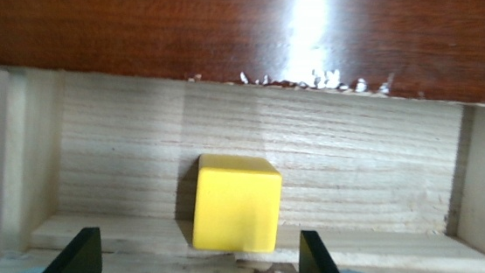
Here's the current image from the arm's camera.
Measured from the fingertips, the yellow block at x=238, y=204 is 1.6 inches away.
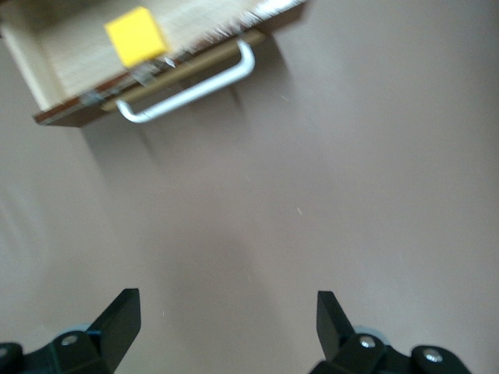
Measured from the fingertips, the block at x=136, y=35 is 12.0 inches away.
